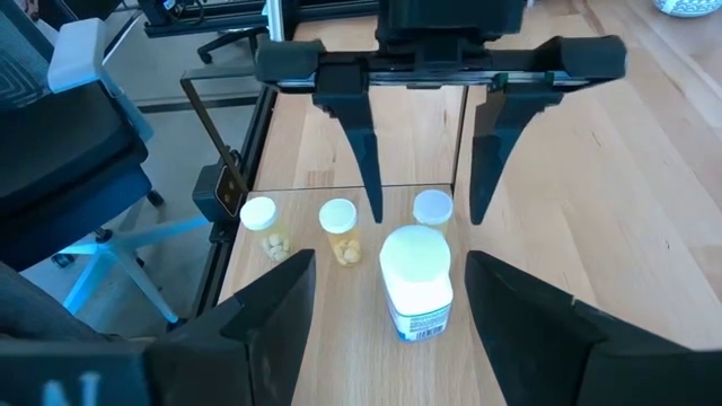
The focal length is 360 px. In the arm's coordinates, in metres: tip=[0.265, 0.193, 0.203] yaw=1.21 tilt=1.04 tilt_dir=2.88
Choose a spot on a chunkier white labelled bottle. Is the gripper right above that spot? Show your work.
Chunkier white labelled bottle: pixel (419, 281)
Where the gripper would land: (416, 384)
Offset right in the image: about 0.007 m
Offset up in the image: about 0.035 m
Image right, in the arm's axes = (cos(yaw), sin(yaw)) = (cos(1.21), sin(1.21)) = (0.353, 0.936)
Image up, in the arm's axes = (-sin(yaw), cos(yaw)) = (-0.936, 0.353)
Move = offset right * image right + offset up * image up = 0.007 * (0.353, 0.936) + 0.035 * (-0.936, 0.353) = (-0.030, 0.019) m
Goal = tip + move = (0.265, 0.193) + (-0.030, 0.019) = (0.235, 0.212) m
Length of the move = sqrt((-0.030)^2 + 0.019^2) = 0.036 m
Lined up (within 0.02 m)? 0.036 >= 0.02, so no
